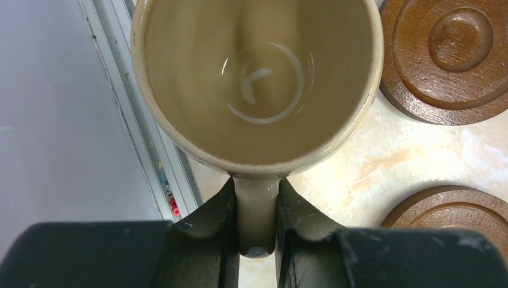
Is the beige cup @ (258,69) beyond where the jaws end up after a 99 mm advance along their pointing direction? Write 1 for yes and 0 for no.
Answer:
0
